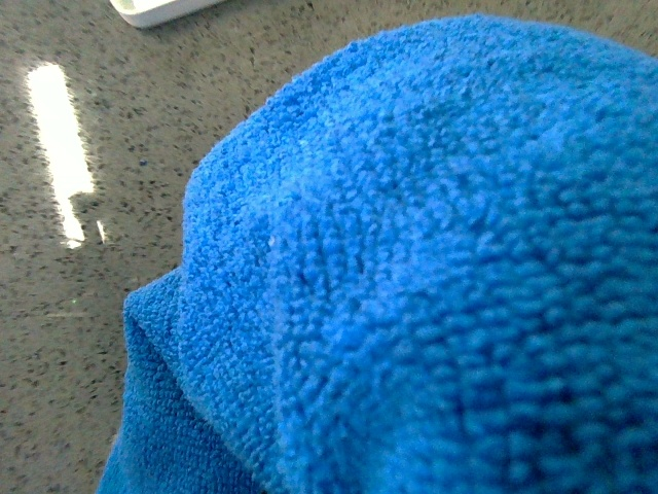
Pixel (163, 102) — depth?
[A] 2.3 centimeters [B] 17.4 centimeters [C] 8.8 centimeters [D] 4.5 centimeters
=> B
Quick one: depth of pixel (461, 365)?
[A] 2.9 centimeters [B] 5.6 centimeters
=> B
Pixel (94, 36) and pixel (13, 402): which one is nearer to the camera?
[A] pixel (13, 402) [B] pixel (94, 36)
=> A
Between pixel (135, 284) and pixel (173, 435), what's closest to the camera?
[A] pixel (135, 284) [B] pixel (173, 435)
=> B
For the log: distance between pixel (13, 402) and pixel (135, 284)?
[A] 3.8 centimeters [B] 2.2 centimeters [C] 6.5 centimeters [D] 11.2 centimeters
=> C
